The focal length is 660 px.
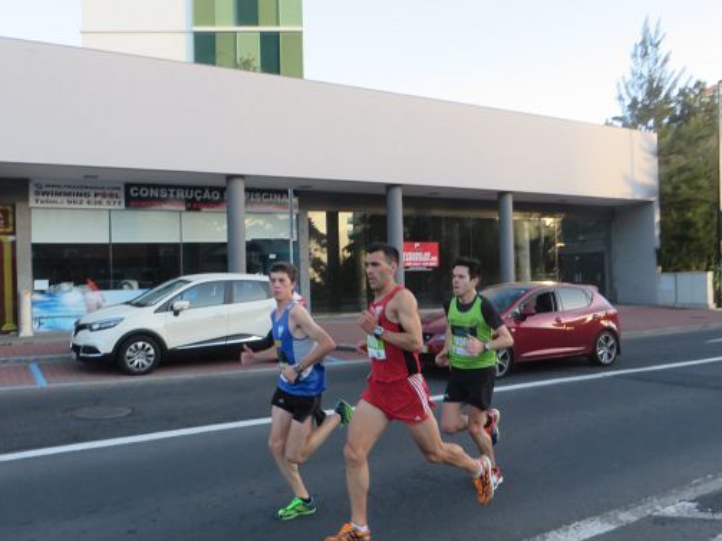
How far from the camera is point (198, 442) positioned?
21.5 ft

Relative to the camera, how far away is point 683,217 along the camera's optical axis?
27606 mm

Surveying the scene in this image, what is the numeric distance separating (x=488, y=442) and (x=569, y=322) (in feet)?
21.1

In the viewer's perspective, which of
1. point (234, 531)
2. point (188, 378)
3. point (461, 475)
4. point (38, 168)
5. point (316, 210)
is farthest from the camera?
point (316, 210)

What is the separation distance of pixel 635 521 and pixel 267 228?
52.9 ft

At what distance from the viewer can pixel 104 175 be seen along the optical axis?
52.9 feet

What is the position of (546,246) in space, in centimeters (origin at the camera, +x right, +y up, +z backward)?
(751, 99, -2675)

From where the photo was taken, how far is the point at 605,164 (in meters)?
24.5

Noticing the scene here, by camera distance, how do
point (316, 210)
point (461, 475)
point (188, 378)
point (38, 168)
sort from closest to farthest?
point (461, 475)
point (188, 378)
point (38, 168)
point (316, 210)

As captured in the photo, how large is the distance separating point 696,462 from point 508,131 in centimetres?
1710

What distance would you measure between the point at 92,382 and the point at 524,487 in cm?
736

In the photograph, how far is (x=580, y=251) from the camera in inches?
1094

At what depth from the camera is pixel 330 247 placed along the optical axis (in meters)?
21.2

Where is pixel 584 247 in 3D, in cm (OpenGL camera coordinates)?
(945, 97, -2784)

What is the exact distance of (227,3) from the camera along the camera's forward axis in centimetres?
3109

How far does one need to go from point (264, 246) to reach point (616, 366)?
36.3ft

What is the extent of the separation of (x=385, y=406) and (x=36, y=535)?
2.41m

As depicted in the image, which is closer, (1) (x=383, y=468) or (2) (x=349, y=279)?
(1) (x=383, y=468)

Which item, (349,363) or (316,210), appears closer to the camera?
(349,363)

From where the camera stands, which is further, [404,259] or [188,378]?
[404,259]

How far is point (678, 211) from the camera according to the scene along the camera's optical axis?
2785 cm

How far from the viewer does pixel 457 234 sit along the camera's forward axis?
23827 mm

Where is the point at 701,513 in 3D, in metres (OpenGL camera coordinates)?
(2.36, -1.68, -4.60)
